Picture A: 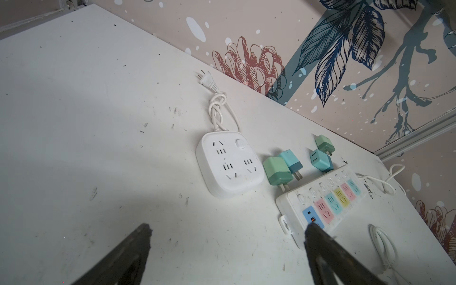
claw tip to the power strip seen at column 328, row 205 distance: 283 mm
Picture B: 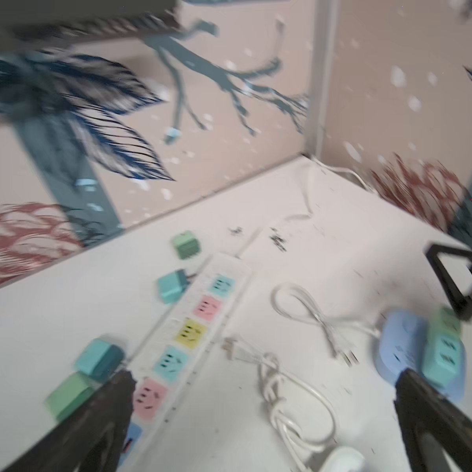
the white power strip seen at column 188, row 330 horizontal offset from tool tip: 100 mm left
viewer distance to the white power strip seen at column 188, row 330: 371 mm
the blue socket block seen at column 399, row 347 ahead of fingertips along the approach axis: 183 mm
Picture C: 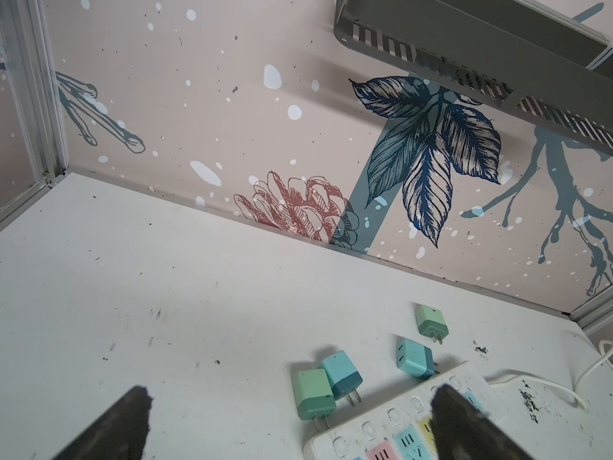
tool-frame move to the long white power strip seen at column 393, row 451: 118 mm right / 260 mm down / 124 mm forward
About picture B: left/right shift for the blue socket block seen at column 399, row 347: 183 mm right
